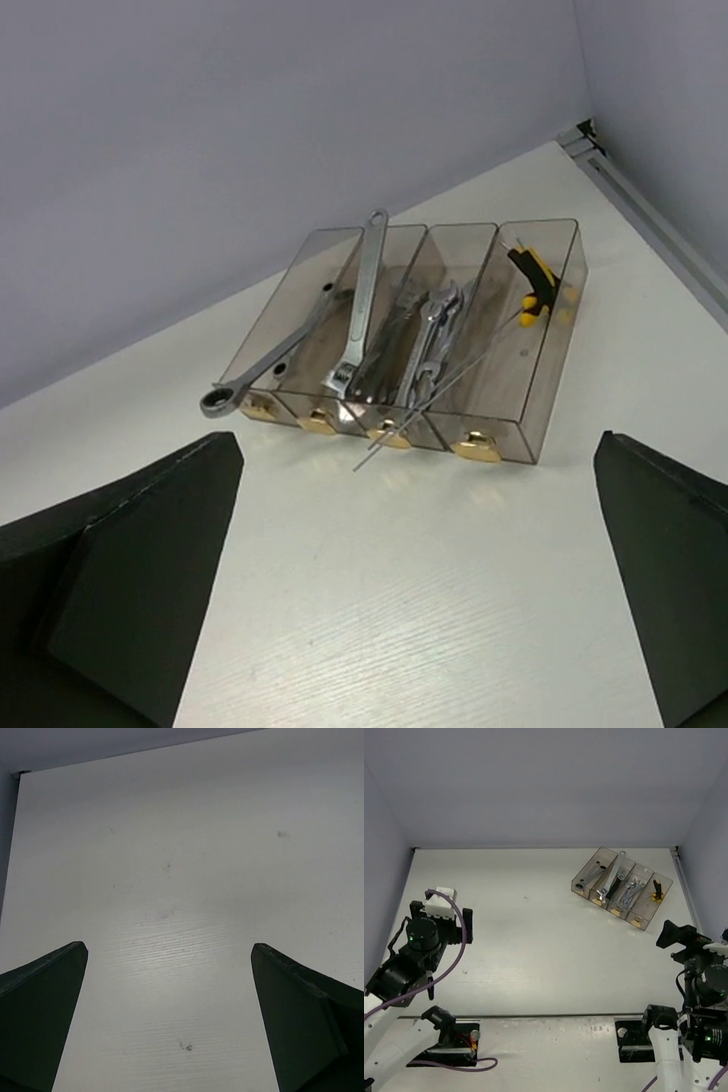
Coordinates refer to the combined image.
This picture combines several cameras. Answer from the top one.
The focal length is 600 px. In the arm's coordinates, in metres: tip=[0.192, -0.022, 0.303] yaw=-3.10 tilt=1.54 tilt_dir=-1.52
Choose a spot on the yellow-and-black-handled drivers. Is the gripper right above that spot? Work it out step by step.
Yellow-and-black-handled drivers: pixel (537, 284)
Where the gripper would land: (593, 684)
Offset right in the image ≈ 0.013 m (as if seen from straight overhead; perspective puts the point's pixel left of the landing spot)
Offset up in the image ≈ 0.314 m
Image right, in the arm's axes = (cos(yaw), sin(yaw)) = (cos(-3.10), sin(-3.10)) = (-0.999, -0.042)
Image up, in the arm's axes = (-sin(yaw), cos(yaw)) = (0.042, -0.999)
Move = offset right × image right + offset up × image up = 0.013 × (-0.999, -0.042) + 0.314 × (0.042, -0.999) = (0.000, -0.314) m
New position = tip + move = (0.192, -0.022) + (0.000, -0.314) = (0.192, -0.336) m
Distance to move = √(0.000² + (-0.314)²) = 0.314 m
Lined up (within 0.02 m)? 0.314 ≥ 0.02, so no
